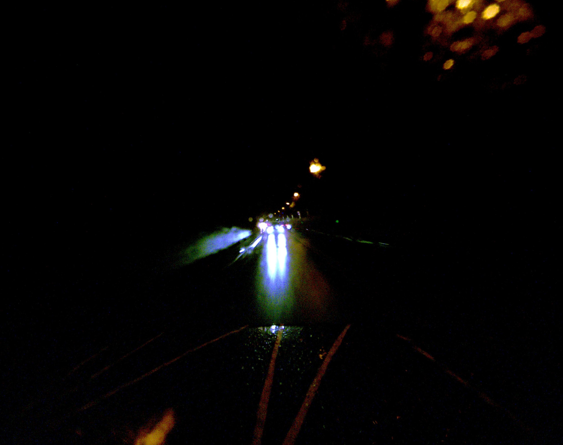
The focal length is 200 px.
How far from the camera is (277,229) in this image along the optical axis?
92.5ft

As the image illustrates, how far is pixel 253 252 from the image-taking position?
11345 millimetres

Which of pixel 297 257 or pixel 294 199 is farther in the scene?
pixel 294 199

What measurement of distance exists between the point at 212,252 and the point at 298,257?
4.12m

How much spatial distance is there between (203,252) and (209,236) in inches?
44.9

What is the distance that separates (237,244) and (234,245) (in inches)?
24.4

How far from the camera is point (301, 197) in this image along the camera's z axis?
88.9 feet

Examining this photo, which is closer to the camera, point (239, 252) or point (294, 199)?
point (239, 252)

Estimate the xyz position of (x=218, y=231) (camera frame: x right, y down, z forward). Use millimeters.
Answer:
(-3459, 370, 10621)

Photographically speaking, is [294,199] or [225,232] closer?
[225,232]

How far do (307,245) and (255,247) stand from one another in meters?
3.60

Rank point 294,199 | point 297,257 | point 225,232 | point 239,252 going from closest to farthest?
point 297,257 → point 239,252 → point 225,232 → point 294,199

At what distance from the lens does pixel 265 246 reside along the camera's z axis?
46.9 feet

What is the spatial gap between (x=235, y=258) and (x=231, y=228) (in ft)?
16.7

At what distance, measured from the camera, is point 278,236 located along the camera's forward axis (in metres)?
28.3

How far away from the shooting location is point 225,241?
1158 centimetres

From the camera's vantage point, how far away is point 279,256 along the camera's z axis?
9752mm

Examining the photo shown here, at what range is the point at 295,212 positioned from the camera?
56.0 metres

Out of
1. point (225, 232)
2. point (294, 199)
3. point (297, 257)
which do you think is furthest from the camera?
point (294, 199)

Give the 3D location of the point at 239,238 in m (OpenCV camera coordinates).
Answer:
(-3.38, 1.04, 15.53)

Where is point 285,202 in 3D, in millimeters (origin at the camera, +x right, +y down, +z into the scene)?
(517, -3735, 33010)

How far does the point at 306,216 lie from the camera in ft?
142

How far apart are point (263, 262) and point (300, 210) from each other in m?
39.8
